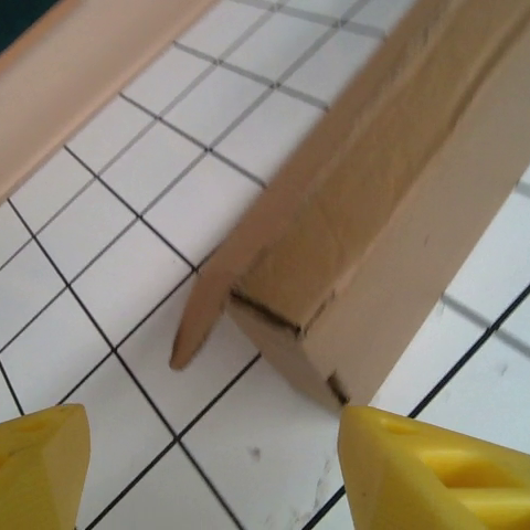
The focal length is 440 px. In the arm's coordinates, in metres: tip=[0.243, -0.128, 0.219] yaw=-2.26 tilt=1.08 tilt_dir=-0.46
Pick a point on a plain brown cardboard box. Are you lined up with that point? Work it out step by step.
Plain brown cardboard box: pixel (335, 267)
Spot straight below the gripper: (346, 502)
Offset right in the image ≈ 0.027 m (as if seen from straight overhead; perspective puts the point's pixel left of the landing spot)
Offset up in the image ≈ 0.065 m
Image right, in the arm's axes = (cos(yaw), sin(yaw)) = (cos(-2.26), sin(-2.26)) = (-0.636, -0.772)
Image up, in the arm's axes = (-sin(yaw), cos(yaw)) = (0.772, -0.636)
Move = offset right × image right + offset up × image up = 0.027 × (-0.636, -0.772) + 0.065 × (0.772, -0.636) = (0.033, -0.062) m
Goal = tip + move = (0.243, -0.128) + (0.033, -0.062) = (0.276, -0.190) m
Distance to move = √(0.033² + (-0.062)²) = 0.070 m
Lined up (within 0.02 m)? 0.070 ≥ 0.02, so no
